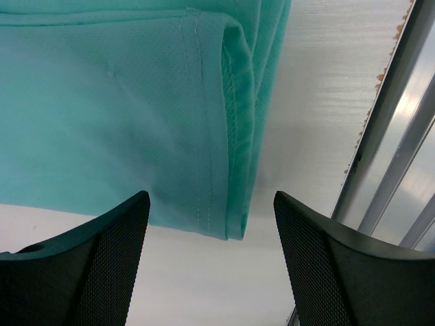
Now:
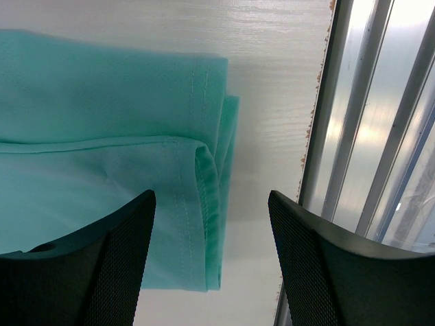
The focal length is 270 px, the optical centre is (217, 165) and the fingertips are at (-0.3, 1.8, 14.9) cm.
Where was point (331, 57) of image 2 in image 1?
out of view
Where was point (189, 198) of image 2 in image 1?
[212, 110]
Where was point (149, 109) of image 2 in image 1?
out of view
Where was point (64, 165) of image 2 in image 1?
[54, 46]
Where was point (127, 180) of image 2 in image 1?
[135, 79]
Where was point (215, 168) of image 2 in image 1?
[251, 72]
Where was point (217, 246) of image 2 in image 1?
[244, 185]
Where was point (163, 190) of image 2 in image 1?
[179, 96]
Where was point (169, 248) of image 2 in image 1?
[183, 178]
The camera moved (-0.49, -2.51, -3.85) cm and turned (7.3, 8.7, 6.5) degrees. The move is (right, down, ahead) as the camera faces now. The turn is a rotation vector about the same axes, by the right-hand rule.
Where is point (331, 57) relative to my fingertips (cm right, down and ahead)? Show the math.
In image 1: out of view, so can't triangulate
Estimated depth ≈ 13.1 cm
Right of the camera = (x - centre x) · depth / focal length = (331 - 217) · 13.1 / 270 = 5.5 cm
Down from the camera = (y - centre y) · depth / focal length = (57 - 165) · 13.1 / 270 = -5.2 cm
Offset = (right, down, depth) - fingertips = (5.5, -5.2, 13.1) - (-0.3, 1.8, 14.9) = (5.8, -7.0, -1.8) cm
Between the fingers? no
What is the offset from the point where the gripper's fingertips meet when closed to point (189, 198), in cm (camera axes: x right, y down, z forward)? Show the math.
In image 1: (212, 110)
Lens distortion: small
Without the rotation = (212, 110) rotated by (-7.3, -8.7, -6.5) degrees = (167, 148)
Shift in y = 148 - 198 = -50 px
Pixels from centre = 148 - 165 = -17 px
Depth = (focal length · move down - pixels from centre · move ahead) / shift = (270 · (-2.51) - (-17) · (-3.85)) / (-50) = (-677.7 - 65.45) / (-50) = -743.15 / (-50) = 14.9 cm
Right of the camera = (x - centre x) · depth / focal length = (189 - 217) · 14.9 / 270 = -1.5 cm
Down from the camera = (y - centre y) · depth / focal length = (198 - 165) · 14.9 / 270 = 1.8 cm
Offset = (right, down, depth) - fingertips = (-1.5, 1.8, 14.9) - (-0.3, 1.8, 14.9) = (-1.2, 0.0, 0.0) cm
Between the fingers? yes
